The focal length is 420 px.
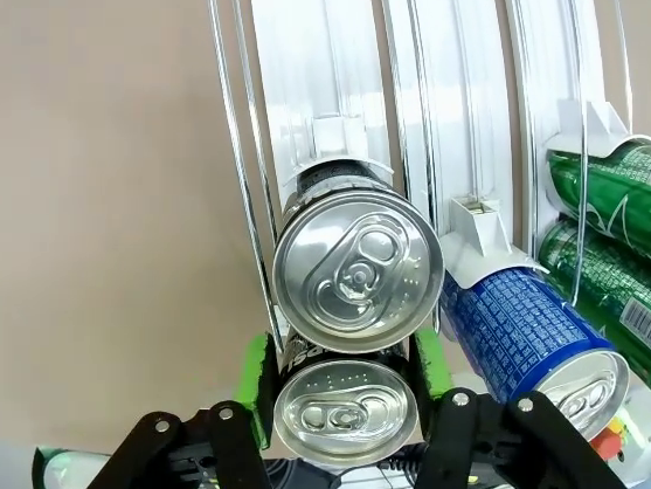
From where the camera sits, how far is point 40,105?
0.722 ft

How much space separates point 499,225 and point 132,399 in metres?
0.288

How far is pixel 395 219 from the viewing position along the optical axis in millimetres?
120

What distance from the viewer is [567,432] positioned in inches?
3.63

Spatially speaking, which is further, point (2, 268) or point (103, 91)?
point (2, 268)

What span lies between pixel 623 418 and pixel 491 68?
54.0 cm

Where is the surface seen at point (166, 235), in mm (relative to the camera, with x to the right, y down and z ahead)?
(-99, -6, 251)

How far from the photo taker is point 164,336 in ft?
0.898

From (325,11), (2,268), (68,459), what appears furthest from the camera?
(68,459)

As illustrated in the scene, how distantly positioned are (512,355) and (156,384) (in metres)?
0.252

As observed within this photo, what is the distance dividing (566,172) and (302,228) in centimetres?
17.1

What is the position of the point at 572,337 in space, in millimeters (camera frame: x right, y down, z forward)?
(87, 32, 130)

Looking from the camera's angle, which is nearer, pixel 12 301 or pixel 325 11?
pixel 325 11

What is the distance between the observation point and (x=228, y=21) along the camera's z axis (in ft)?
0.695

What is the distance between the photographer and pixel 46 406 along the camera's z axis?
29.6cm

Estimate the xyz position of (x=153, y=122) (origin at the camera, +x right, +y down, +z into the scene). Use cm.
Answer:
(-10.1, -7.3, 22.8)

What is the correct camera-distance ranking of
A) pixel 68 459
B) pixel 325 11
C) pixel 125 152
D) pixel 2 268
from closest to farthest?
pixel 325 11 < pixel 125 152 < pixel 2 268 < pixel 68 459

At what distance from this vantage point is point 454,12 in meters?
0.207

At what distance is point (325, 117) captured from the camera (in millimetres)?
217

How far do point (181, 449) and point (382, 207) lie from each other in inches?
3.54

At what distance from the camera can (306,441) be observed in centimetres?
14.0

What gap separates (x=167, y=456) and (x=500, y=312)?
134 mm
